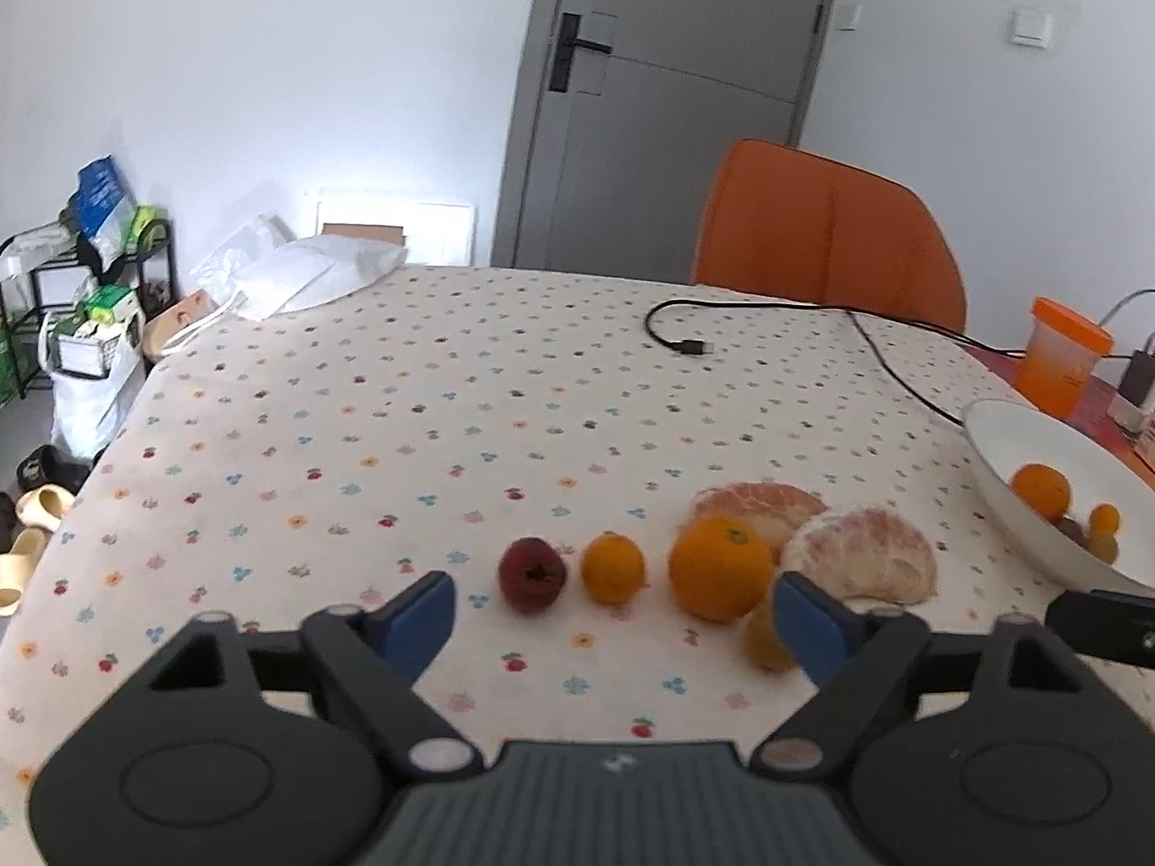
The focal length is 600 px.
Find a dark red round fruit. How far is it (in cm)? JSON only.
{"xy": [533, 571], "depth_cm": 19.8}
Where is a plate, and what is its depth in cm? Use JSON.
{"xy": [1011, 436], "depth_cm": 37.0}
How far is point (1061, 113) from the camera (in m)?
0.800
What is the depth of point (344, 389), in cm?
29.8
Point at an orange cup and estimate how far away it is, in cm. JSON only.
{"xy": [1065, 345], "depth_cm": 47.6}
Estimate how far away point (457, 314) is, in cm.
40.9
